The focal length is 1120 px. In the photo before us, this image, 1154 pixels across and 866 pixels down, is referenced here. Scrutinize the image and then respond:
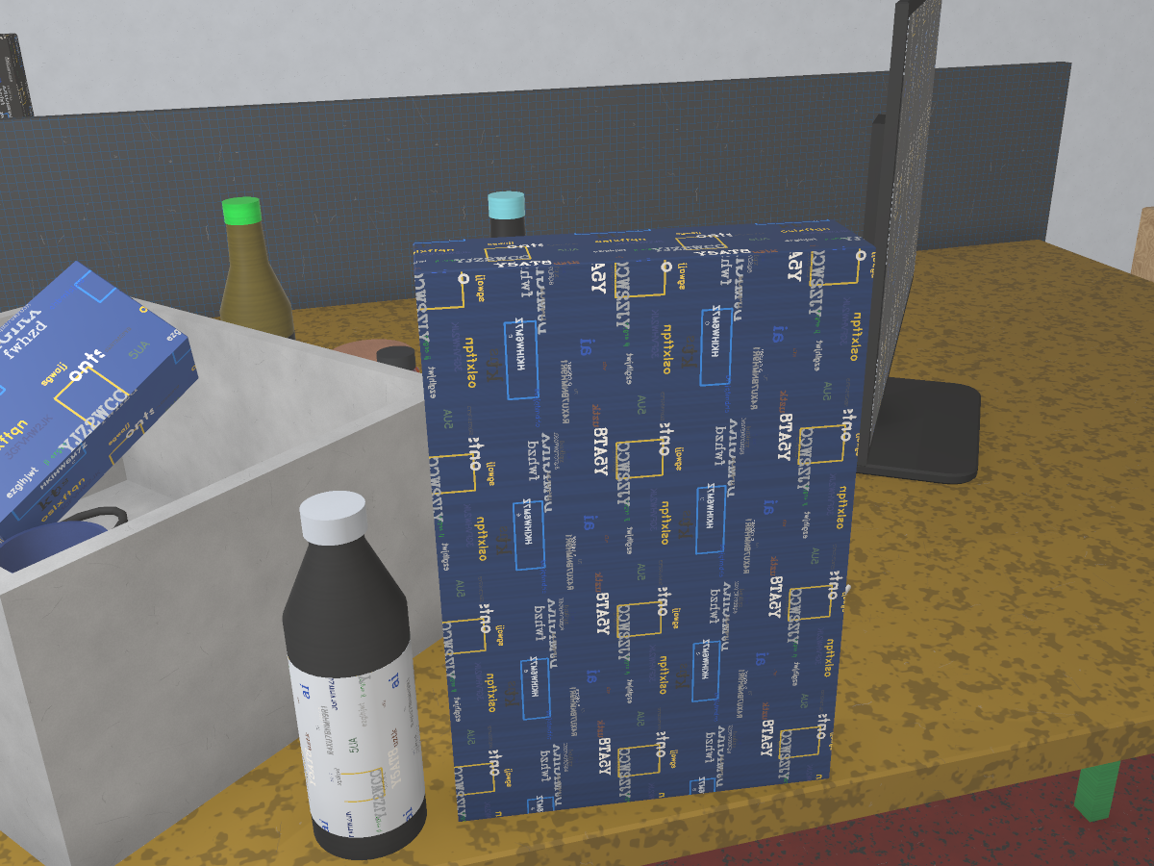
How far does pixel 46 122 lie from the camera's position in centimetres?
127.5

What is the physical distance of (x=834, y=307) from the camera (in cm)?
50.5

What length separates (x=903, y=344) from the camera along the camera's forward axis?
1260 millimetres

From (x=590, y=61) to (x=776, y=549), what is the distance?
3.285 metres

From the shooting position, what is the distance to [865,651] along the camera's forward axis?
2.376 feet

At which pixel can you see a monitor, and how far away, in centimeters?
(912, 409), 106.4 centimeters

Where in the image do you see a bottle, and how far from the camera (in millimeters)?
(353, 686), 526 millimeters

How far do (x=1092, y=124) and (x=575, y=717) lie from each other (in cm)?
424.8

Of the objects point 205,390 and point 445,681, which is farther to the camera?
point 205,390

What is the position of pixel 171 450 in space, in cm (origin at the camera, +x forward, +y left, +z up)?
(91.4, 33.0, -1.4)

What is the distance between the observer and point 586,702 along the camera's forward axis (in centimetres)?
57.2

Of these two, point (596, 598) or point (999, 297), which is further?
point (999, 297)

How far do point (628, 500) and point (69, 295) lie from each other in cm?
44.1

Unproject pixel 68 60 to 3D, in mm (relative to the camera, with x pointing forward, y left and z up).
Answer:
(3213, 1454, 1066)

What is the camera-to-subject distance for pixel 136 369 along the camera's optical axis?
73.4 centimetres

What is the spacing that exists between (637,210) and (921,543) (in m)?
0.770

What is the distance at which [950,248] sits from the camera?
5.373 feet

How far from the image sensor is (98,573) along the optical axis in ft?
1.715

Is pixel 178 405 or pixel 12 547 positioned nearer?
pixel 12 547
